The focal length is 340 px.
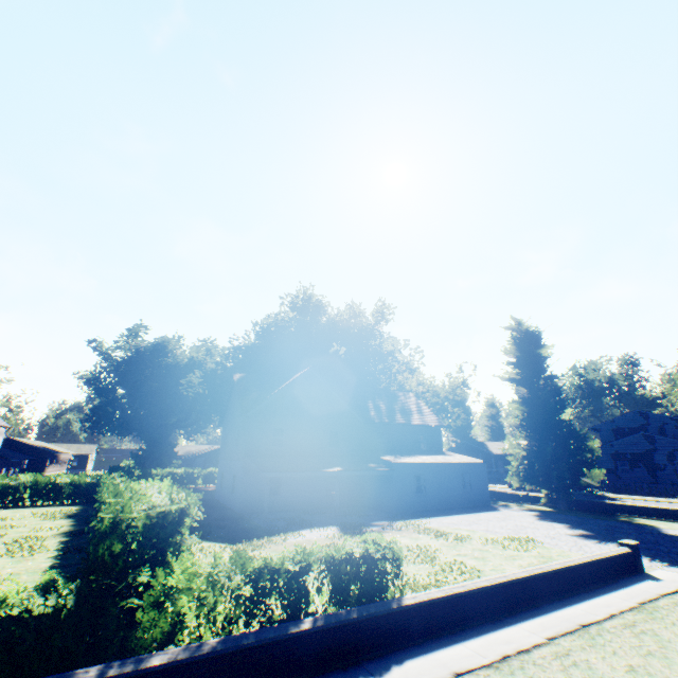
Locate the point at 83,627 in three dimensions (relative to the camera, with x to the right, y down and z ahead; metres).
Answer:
(-4.17, 4.71, 5.53)

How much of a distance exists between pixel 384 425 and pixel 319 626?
26353mm

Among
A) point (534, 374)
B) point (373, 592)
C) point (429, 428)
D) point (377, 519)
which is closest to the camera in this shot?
point (373, 592)

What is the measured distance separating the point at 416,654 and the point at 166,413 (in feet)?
219

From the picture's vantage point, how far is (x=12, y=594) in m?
5.18

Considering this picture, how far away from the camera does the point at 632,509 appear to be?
2322 cm

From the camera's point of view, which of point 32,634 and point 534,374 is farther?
point 534,374

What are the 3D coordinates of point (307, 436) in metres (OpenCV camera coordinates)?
(-2.61, 8.19, 28.33)

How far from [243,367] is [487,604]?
39.3 meters

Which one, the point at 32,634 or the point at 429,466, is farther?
the point at 429,466

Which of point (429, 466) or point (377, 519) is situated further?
point (429, 466)

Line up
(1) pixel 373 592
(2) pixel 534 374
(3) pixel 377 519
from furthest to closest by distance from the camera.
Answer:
1. (2) pixel 534 374
2. (3) pixel 377 519
3. (1) pixel 373 592

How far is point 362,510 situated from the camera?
25750mm

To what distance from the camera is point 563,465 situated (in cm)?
2584

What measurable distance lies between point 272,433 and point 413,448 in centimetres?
1429

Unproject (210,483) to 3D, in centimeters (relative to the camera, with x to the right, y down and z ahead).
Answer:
(-1755, 1972, 4622)

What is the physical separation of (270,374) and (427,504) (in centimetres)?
2465

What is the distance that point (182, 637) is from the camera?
6.63 m

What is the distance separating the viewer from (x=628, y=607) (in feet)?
29.0

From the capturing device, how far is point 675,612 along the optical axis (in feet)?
28.0

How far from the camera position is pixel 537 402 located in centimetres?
2784

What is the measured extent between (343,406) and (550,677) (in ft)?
82.0

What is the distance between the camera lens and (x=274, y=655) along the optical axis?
19.6ft
